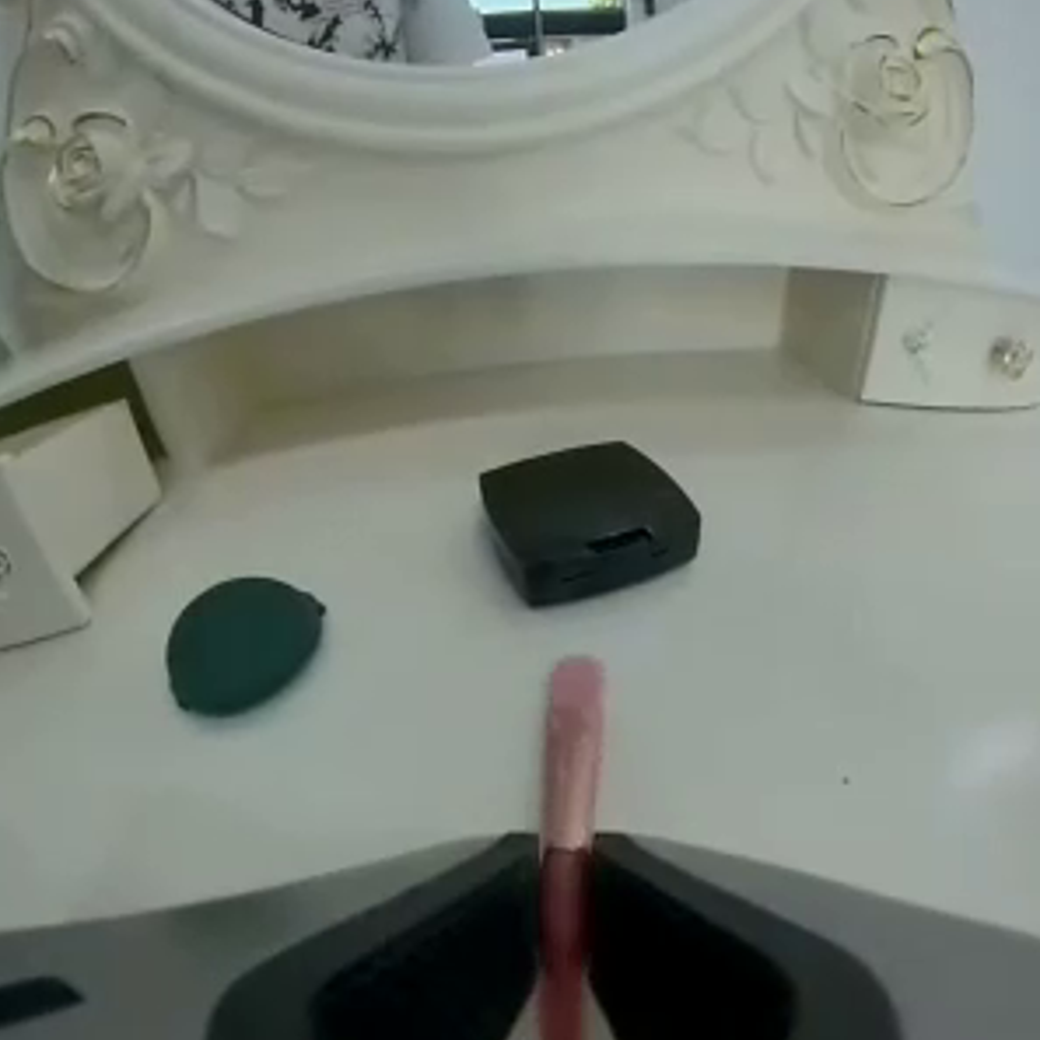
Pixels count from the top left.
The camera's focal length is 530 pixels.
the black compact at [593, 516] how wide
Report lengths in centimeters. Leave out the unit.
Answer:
6.7
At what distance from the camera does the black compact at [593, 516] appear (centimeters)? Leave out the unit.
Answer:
17.3
